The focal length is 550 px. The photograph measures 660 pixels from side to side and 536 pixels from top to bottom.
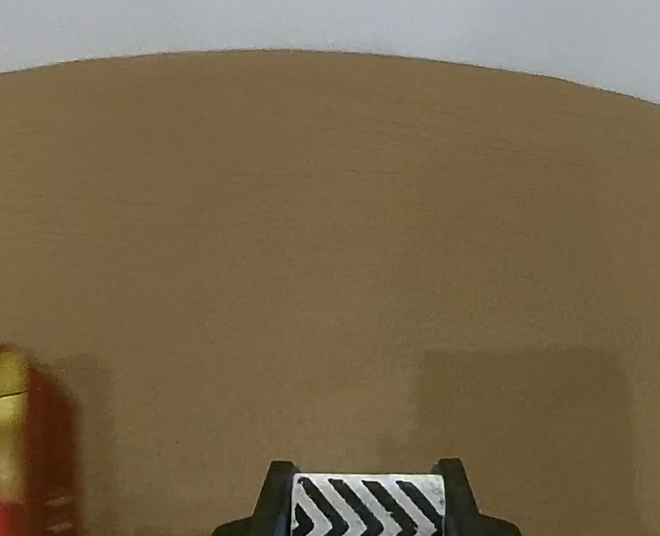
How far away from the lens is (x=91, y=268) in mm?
257

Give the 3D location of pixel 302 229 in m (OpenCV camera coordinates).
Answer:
(-0.013, -0.018, 0.262)

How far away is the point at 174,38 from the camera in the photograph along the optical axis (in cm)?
36.1

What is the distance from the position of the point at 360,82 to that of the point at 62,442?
25.9 cm

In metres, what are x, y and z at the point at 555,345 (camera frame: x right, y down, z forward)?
(0.098, 0.032, 0.223)

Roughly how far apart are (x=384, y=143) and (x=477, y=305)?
0.362 ft

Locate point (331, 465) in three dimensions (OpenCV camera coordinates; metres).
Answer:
(0.000, 0.074, 0.198)

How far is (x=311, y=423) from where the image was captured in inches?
8.17

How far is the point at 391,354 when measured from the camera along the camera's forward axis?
0.732 feet

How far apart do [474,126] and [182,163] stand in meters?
0.165

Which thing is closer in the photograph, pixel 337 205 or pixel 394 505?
pixel 394 505

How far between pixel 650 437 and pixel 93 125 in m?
0.354

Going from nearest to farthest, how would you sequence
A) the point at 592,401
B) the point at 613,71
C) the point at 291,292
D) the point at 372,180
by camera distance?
1. the point at 592,401
2. the point at 291,292
3. the point at 372,180
4. the point at 613,71

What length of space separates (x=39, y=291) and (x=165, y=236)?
2.81 inches

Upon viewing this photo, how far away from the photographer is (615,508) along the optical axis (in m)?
0.180

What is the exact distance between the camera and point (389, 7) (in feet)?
1.064

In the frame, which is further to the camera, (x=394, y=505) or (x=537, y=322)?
(x=537, y=322)

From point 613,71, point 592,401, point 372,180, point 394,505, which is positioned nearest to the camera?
point 394,505

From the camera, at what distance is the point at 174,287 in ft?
0.811

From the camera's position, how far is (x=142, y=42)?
36.6 centimetres

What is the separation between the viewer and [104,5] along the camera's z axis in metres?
0.340

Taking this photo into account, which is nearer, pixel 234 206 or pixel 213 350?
pixel 213 350
